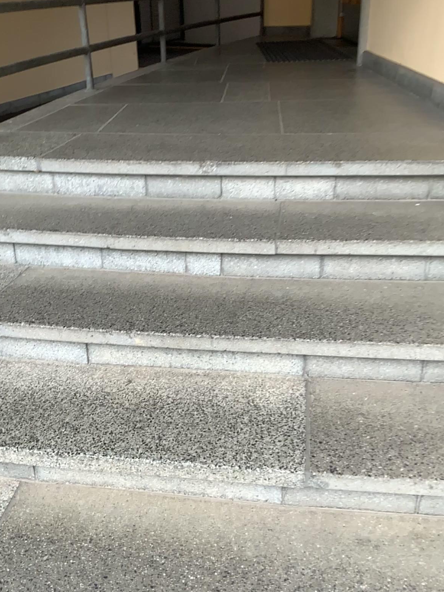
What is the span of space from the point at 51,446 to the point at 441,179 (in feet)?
4.83

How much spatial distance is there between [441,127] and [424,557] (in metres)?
1.71

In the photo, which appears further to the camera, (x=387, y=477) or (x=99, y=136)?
(x=99, y=136)

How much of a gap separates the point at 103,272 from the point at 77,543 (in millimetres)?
841

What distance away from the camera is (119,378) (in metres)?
1.66

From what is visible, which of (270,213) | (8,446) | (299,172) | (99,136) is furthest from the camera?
(99,136)

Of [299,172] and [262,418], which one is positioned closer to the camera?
[262,418]

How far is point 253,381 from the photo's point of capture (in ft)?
5.35

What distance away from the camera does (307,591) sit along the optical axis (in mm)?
1242

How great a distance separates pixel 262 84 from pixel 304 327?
7.81 ft

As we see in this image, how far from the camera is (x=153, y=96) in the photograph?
3341 millimetres

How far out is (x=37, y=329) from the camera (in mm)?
1674

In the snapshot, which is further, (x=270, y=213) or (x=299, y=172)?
(x=299, y=172)

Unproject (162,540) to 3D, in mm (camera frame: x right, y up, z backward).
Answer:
(-132, -542, -1350)

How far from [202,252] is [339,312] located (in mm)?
464

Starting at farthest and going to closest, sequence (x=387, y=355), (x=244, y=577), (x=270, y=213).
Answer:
(x=270, y=213)
(x=387, y=355)
(x=244, y=577)

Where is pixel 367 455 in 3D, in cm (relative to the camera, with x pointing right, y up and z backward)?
(33, -36, -138)

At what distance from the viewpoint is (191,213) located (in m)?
1.93

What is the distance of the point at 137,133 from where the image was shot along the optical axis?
2.41m

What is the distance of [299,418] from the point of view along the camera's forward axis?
1507 millimetres

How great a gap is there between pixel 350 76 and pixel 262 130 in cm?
178

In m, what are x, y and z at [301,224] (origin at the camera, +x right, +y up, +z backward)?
(0.24, 0.22, -1.82)

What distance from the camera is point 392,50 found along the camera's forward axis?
3279 millimetres
